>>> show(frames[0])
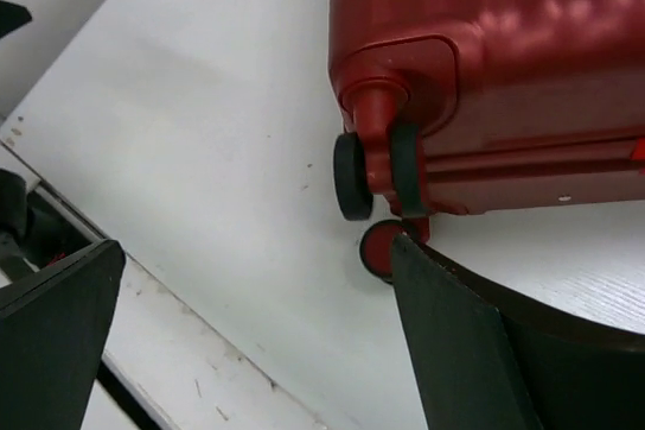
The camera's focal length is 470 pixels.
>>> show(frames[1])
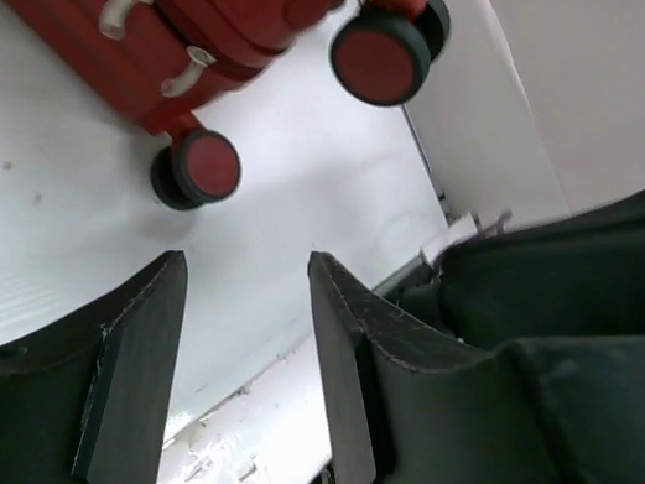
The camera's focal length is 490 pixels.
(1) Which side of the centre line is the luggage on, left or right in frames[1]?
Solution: Left
